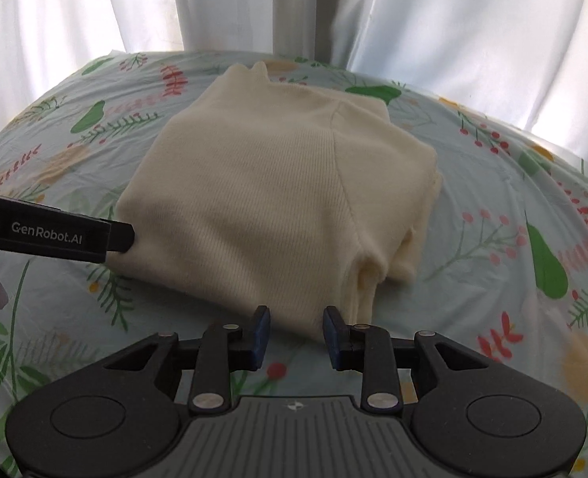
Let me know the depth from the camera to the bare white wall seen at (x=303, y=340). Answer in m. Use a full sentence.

I can't tell, because I don't see any bare white wall.

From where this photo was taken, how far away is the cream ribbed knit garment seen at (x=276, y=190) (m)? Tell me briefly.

Its depth is about 0.180 m.

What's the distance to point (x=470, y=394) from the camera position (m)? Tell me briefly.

That's 0.052 m.

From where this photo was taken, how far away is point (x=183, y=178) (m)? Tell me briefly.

Depth: 0.184 m.

